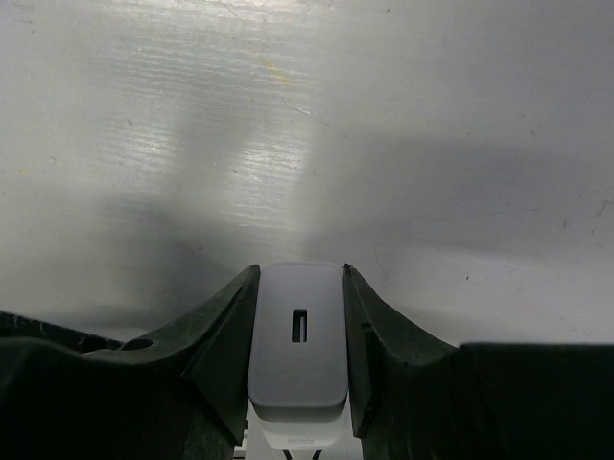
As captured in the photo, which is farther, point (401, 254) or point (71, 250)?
point (71, 250)

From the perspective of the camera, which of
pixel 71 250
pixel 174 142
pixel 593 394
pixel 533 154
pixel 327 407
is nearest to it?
pixel 593 394

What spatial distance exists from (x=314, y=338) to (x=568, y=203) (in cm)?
11.4

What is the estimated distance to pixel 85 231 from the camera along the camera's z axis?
0.20m

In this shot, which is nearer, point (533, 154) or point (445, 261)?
point (533, 154)

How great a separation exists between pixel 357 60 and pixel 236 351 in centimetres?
10.7

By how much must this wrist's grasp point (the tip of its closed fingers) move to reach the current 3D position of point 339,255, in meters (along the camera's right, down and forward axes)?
(0.017, -0.006, 0.029)

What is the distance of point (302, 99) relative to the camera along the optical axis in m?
0.15

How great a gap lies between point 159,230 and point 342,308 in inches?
4.29

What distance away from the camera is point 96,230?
0.639ft

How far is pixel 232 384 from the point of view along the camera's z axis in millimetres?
99

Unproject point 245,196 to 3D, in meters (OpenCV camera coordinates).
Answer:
(-0.032, -0.014, 0.171)

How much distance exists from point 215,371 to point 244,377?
0.03 m

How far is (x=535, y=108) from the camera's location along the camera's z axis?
0.13 metres

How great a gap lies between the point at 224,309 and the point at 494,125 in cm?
11.6

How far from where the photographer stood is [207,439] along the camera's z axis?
3.09 inches

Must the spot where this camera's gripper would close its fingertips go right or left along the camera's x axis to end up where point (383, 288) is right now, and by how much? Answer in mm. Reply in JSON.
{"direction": "right", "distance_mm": 39}

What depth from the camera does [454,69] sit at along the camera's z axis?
0.434ft

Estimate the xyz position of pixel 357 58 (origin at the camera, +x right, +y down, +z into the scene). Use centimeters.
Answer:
(1.5, -6.1, 13.6)

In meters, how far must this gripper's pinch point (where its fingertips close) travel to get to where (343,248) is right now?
0.03

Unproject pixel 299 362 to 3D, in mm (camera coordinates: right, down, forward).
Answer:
(-5, 41, 115)

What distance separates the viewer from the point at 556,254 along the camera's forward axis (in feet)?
0.53

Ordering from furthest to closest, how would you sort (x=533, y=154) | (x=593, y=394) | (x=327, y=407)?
(x=533, y=154)
(x=327, y=407)
(x=593, y=394)

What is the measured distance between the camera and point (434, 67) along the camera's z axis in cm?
13.3

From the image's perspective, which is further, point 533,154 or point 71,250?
point 71,250

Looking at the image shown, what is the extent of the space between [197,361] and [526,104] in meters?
0.14

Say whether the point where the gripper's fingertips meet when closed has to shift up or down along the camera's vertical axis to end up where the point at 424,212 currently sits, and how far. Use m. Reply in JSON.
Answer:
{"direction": "up", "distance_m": 0.025}
